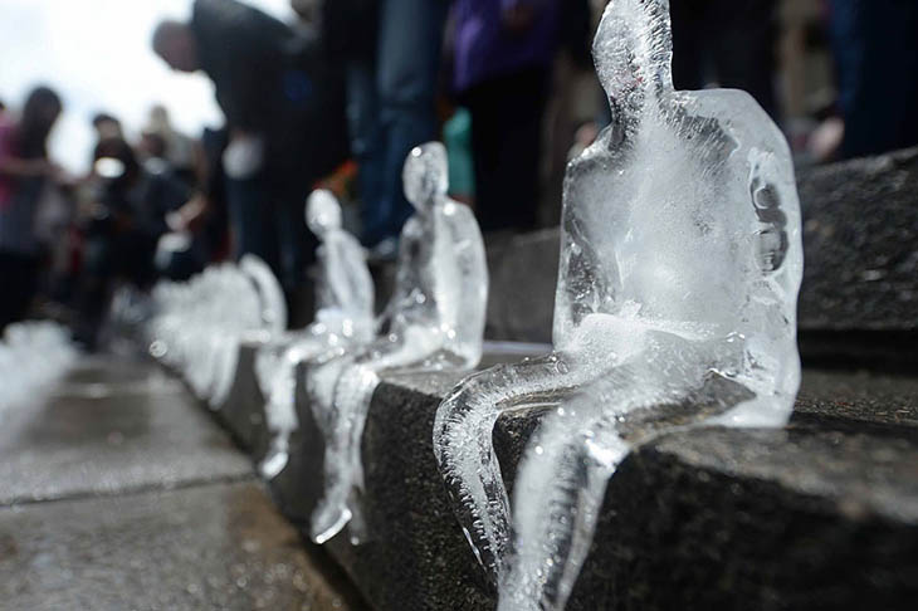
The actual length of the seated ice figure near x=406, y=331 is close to thirty-one centimetres.
